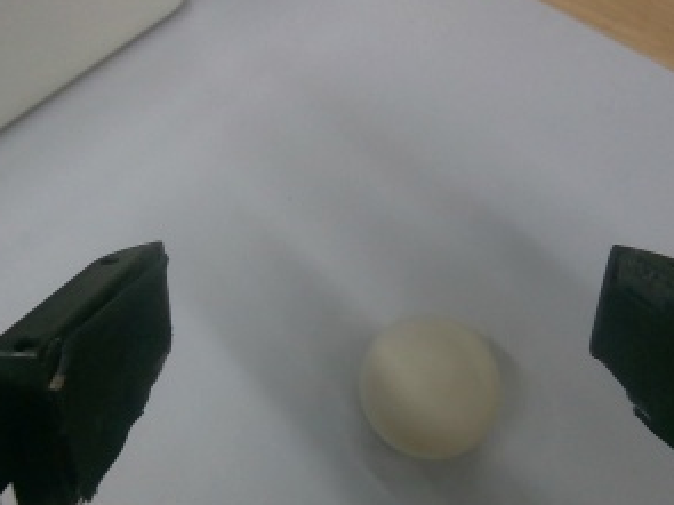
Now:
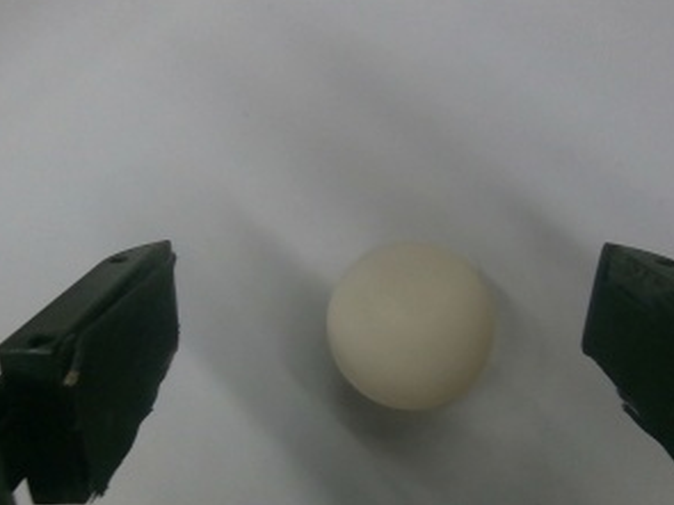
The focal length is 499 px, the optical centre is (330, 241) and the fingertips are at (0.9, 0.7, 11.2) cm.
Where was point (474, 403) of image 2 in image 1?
[487, 457]
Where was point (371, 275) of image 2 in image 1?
[397, 337]
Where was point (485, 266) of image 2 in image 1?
[494, 332]
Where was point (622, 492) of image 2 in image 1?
out of view
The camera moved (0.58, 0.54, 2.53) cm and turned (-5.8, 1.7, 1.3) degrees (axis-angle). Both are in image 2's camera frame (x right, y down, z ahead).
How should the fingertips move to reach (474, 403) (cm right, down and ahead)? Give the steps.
In image 1: (487, 457)
Lens distortion: small
With the camera's turn undone = (487, 457) rotated by (5.8, -1.7, -1.3) degrees = (470, 395)
Shift in y = 395 - 403 = -8 px, too small to triangulate
Depth by eye: about 13.5 cm
Right of the camera = (x - centre x) * depth / focal length = (474 - 330) * 13.5 / 499 = 3.9 cm
Down from the camera = (y - centre y) * depth / focal length = (403 - 241) * 13.5 / 499 = 4.4 cm
Offset = (right, down, depth) - fingertips = (3.9, 4.4, 13.5) - (0.9, 0.7, 11.2) = (3.0, 3.7, 2.3) cm
Between the fingers? no
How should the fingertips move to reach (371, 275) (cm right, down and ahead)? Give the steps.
In image 1: (397, 337)
Lens distortion: small
With the camera's turn undone = (397, 337) rotated by (5.8, -1.7, -1.3) degrees = (383, 284)
Shift in x = 383 - 371 = 12 px
Pixels from centre = 383 - 330 = 53 px
Depth = (focal length * move right - pixels from centre * move ahead) / shift = (499 * 0.58 - 53 * 2.53) / 12 = (289.42 - 134.09) / 12 = 155.33 / 12 = 12.9 cm
Right of the camera = (x - centre x) * depth / focal length = (371 - 330) * 12.9 / 499 = 1.1 cm
Down from the camera = (y - centre y) * depth / focal length = (275 - 241) * 12.9 / 499 = 0.9 cm
Offset = (right, down, depth) - fingertips = (1.1, 0.9, 12.9) - (0.9, 0.7, 11.2) = (0.2, 0.2, 1.7) cm
Between the fingers? no
